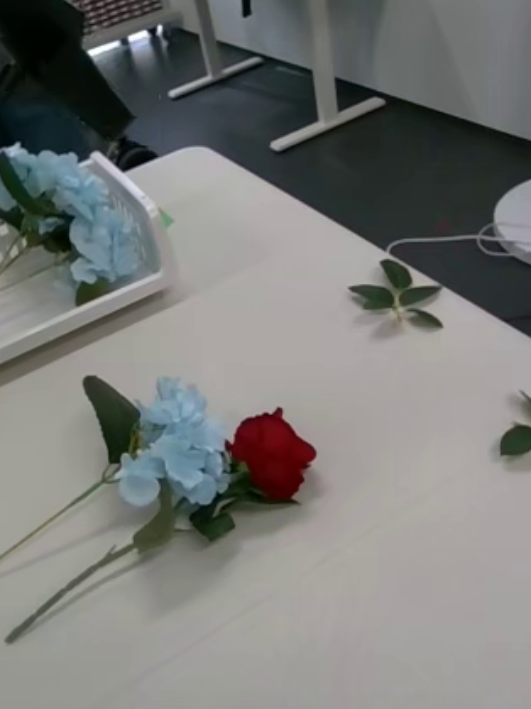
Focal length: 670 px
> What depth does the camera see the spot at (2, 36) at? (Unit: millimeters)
314 millimeters
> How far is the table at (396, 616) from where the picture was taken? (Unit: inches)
20.1 inches
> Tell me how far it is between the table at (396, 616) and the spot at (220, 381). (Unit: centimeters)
33.0 centimeters
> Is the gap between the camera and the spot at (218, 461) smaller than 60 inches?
yes
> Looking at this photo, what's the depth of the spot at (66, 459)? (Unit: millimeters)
696 millimeters
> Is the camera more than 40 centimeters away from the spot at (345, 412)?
yes
